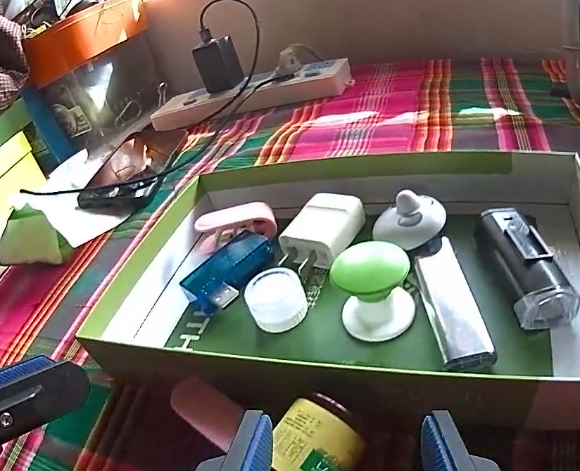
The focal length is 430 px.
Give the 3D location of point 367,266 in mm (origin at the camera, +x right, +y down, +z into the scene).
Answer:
(32, 12, 177)

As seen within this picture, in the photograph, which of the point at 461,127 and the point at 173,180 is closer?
the point at 461,127

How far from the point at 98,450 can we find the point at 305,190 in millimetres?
195

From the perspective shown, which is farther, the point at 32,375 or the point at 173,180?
the point at 173,180

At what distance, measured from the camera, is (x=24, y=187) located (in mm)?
554

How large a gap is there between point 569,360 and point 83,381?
7.58 inches

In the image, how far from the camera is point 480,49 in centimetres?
50.0

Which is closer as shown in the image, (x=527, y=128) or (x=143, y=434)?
(x=143, y=434)

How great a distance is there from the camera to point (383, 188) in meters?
0.257

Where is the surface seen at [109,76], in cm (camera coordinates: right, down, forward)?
(-29.1, -26.3, 62.2)

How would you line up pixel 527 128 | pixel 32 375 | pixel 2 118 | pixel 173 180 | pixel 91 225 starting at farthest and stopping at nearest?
pixel 2 118, pixel 173 180, pixel 91 225, pixel 527 128, pixel 32 375

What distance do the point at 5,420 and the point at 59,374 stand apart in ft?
0.096

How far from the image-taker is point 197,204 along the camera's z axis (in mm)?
296

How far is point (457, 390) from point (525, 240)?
9.1cm

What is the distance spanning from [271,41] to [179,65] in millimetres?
184

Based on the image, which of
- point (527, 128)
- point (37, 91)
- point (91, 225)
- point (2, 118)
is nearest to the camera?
point (527, 128)

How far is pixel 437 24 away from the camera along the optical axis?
50.7 cm

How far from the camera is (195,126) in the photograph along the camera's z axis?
52.1cm

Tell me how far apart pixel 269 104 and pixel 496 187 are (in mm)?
326

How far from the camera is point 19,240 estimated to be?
13.44 inches

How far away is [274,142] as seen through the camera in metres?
0.384

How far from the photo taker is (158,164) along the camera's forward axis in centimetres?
42.9

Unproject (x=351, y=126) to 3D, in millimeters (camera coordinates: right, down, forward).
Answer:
(54, -101, 384)
